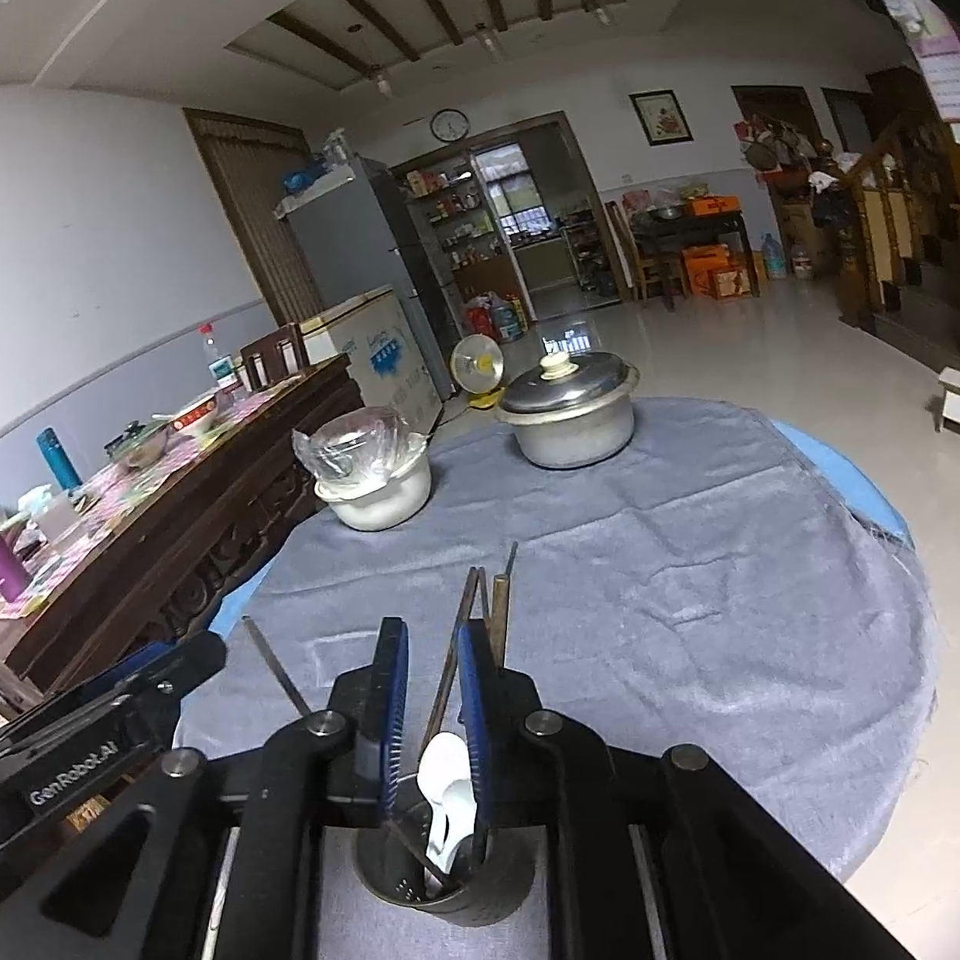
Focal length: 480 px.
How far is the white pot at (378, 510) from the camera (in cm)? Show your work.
Actual span ≈ 15.0 cm
Opposite edges: (333, 511), (430, 480)
Apparent span = sqrt((430 - 333)^2 + (511 - 480)^2) = 102 px
Depth = focal length * actual span / apparent span = 480 * 15.0 / 102 = 70.6 cm
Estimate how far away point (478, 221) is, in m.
4.201
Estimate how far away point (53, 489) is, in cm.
113.3
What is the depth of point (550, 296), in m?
4.633
